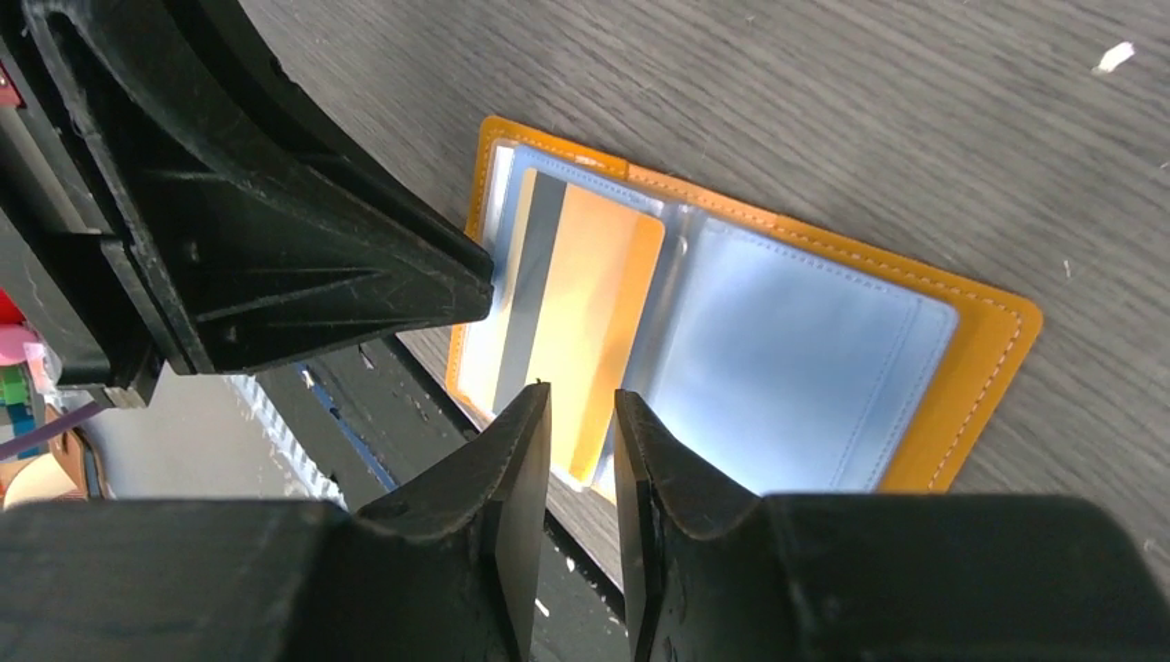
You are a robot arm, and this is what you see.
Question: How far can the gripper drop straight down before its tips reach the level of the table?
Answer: 3.6cm.

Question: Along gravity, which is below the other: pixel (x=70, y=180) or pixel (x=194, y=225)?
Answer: Pixel (x=194, y=225).

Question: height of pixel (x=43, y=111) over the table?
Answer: 11.6cm.

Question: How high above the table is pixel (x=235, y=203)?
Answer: 8.2cm.

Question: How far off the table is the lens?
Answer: 14.8cm.

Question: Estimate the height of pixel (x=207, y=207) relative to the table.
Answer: 8.7cm.

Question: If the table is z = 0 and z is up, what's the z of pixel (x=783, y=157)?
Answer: 0.0cm.

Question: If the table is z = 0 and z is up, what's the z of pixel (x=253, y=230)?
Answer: 7.8cm.

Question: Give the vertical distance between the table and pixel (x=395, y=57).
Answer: 0.0cm.

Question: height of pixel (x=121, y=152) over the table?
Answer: 10.5cm.

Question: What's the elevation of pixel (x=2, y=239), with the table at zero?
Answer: 12.2cm.

